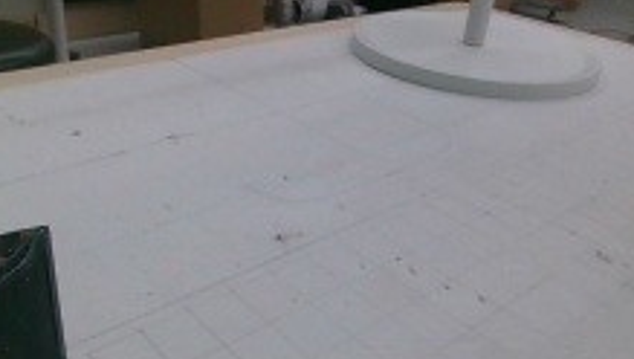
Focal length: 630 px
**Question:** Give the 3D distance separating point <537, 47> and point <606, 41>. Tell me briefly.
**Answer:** 134 mm or so.

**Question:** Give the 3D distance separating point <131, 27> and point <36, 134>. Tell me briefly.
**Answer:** 2353 mm or so.

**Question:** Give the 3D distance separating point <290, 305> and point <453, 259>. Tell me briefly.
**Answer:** 80 mm or so.

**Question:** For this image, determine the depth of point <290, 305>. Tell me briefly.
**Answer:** Looks like 235 mm.

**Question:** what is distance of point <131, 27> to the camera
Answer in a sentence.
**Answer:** The camera is 2550 mm from point <131, 27>.

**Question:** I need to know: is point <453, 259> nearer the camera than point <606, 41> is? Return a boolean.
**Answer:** true

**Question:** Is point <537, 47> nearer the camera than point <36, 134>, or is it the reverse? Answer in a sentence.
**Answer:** That would be point <36, 134>.

